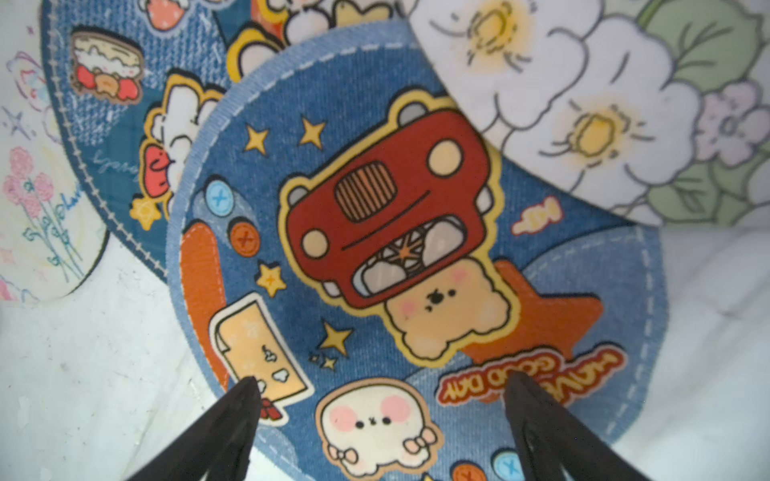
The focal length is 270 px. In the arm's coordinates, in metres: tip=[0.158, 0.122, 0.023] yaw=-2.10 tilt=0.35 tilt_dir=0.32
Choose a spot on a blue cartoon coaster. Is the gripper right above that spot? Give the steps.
Blue cartoon coaster: at (383, 271)
Where the gripper would land: (392, 360)
Gap right in the image: about -0.004 m
Gap up in the image: about 0.035 m
Image right, in the arm's axes = (cos(yaw), sin(yaw)) = (cos(-2.10), sin(-2.10)) = (-0.505, -0.863)
Image up, in the arm's axes = (-sin(yaw), cos(yaw)) = (0.863, -0.505)
Move = gap right * image right + gap up * image up = -0.004 * (-0.505, -0.863) + 0.035 * (0.863, -0.505) = (0.032, -0.014) m
New position = tip + move = (0.158, 0.122) + (0.032, -0.014) = (0.190, 0.108) m
Length of the move = sqrt(0.032^2 + (-0.014)^2) = 0.035 m
Lined up (within 0.02 m)? 0.035 >= 0.02, so no
